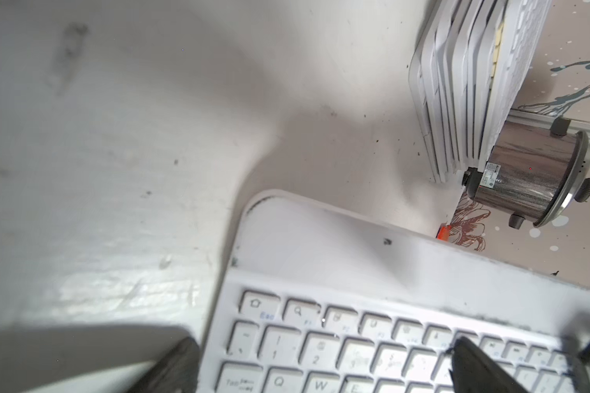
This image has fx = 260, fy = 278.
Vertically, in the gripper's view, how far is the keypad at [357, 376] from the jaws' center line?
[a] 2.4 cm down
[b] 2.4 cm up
a

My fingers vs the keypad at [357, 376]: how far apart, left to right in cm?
1.4 cm to the right.

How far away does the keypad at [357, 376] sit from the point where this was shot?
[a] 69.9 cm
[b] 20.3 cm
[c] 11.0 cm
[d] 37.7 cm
c

